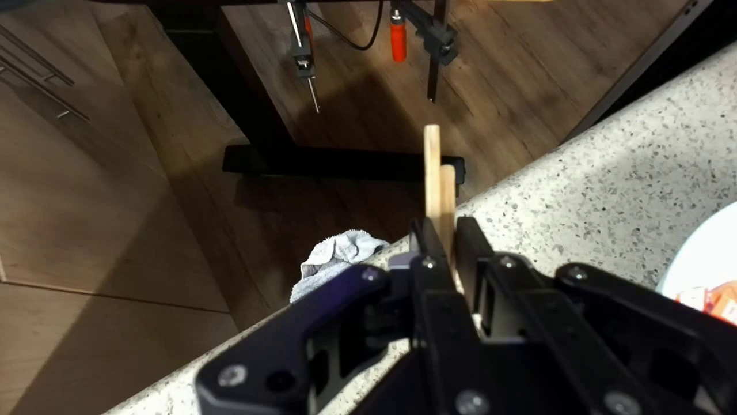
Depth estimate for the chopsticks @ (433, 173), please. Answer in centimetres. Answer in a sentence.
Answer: The camera is separated from the chopsticks @ (433, 173) by 17.0 centimetres.
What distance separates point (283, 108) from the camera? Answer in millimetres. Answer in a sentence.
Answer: Along the camera's viewing axis, point (283, 108) is 1330 millimetres out.
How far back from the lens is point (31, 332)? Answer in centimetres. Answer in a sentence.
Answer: Measured from the camera, point (31, 332) is 41.9 centimetres away.
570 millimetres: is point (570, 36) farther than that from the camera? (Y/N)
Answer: Y.
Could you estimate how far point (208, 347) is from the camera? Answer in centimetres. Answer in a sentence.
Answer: From the lens, point (208, 347) is about 81.3 centimetres away.
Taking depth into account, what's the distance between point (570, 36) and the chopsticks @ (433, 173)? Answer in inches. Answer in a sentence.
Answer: distance from point (570, 36) to the chopsticks @ (433, 173) is roughly 57.0 inches
